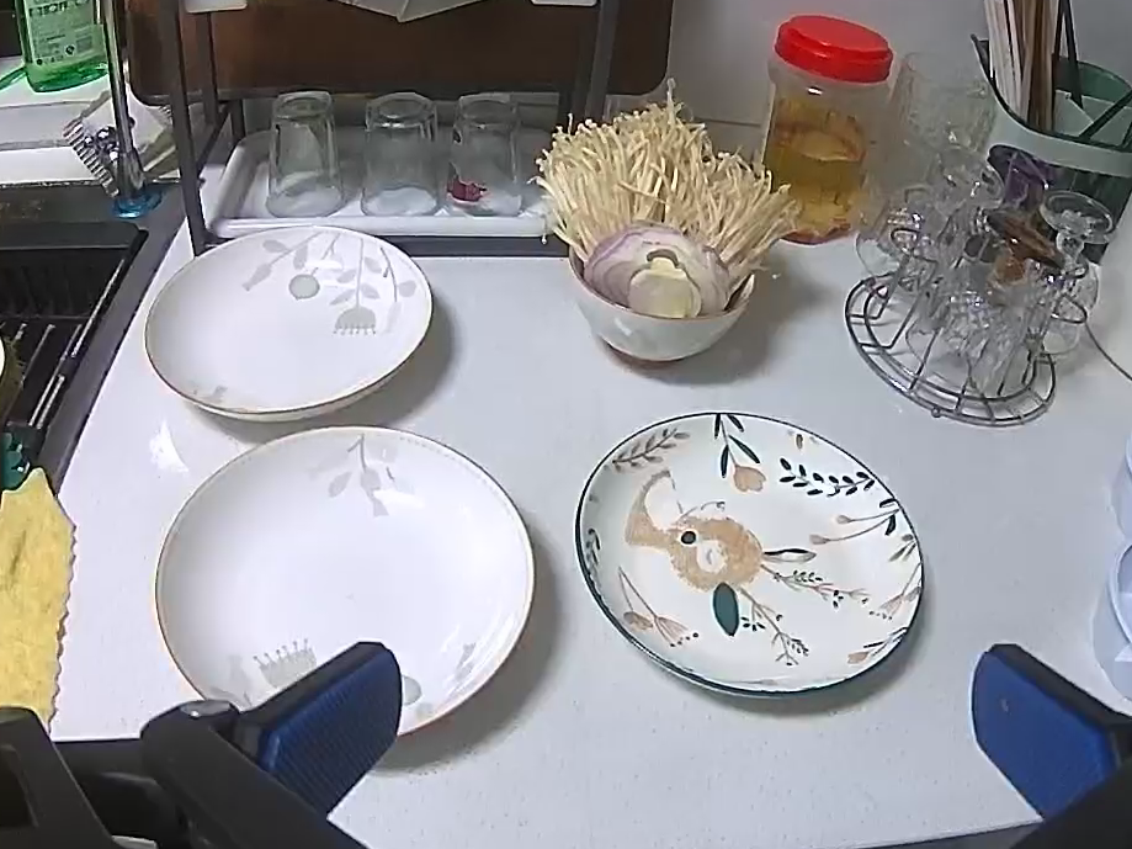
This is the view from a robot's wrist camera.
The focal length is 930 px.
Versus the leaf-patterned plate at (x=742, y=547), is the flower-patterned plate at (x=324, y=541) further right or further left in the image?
left
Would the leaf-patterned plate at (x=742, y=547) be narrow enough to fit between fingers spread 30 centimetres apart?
yes
